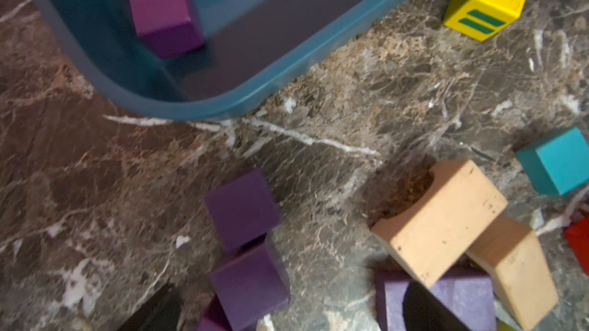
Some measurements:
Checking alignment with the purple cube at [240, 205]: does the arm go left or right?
left
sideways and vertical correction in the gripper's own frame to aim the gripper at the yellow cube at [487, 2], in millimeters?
right 110 mm, up 90 mm
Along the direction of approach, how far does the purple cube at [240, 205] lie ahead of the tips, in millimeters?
42 mm
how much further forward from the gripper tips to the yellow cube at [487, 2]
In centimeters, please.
10.1 cm
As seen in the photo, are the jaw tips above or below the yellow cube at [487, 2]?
below
